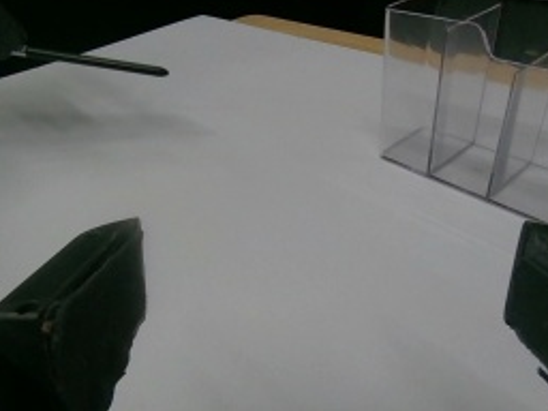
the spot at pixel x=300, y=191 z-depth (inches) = 12.1
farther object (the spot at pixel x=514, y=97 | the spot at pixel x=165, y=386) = spot at pixel x=514, y=97
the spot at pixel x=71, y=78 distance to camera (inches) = 20.7
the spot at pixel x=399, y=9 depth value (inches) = 11.1
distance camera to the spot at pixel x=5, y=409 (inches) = 2.6
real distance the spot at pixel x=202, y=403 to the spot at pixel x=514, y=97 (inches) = 8.4
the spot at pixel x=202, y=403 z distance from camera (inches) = 7.5
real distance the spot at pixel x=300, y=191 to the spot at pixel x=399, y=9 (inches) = 4.9
